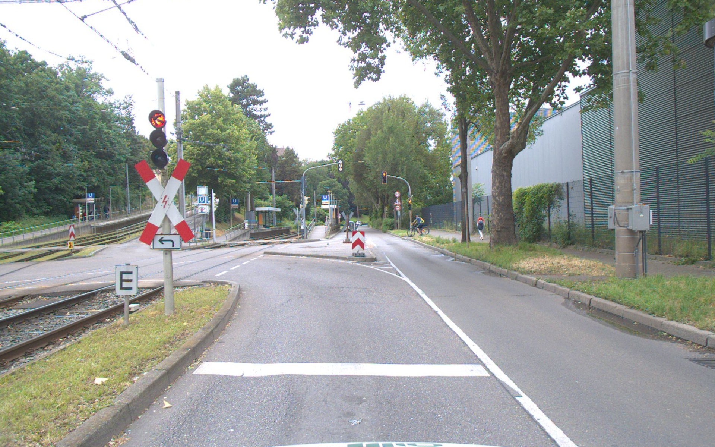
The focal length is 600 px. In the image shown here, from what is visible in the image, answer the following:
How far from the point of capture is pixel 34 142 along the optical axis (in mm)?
65901

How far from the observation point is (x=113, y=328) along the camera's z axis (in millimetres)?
8786

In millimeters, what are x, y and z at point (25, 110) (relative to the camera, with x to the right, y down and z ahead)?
(-34544, -11209, 62942)

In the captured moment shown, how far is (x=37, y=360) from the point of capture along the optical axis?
7634 mm

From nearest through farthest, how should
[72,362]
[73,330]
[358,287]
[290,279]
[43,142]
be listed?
1. [72,362]
2. [73,330]
3. [358,287]
4. [290,279]
5. [43,142]

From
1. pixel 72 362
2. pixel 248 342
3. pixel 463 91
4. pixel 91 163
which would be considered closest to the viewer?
pixel 72 362

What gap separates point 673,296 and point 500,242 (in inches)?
441

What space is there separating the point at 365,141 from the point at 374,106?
4.39 m

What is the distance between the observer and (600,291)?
1140 cm

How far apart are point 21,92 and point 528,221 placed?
195 ft

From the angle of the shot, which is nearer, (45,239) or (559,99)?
(559,99)

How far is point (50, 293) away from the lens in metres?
14.4

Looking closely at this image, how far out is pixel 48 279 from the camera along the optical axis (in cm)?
1932

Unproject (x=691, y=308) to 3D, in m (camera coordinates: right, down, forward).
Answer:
(4.93, 1.19, 8.85)

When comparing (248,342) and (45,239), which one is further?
(45,239)

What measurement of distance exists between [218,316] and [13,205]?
60964 millimetres

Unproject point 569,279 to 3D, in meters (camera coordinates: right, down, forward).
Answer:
(4.99, 1.25, 14.12)

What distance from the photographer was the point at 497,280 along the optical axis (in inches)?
642

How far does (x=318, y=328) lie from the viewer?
8579 mm

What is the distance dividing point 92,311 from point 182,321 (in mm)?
4609

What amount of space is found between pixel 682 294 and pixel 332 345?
628 centimetres

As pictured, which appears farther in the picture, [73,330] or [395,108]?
[395,108]

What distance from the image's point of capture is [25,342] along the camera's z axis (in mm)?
9047
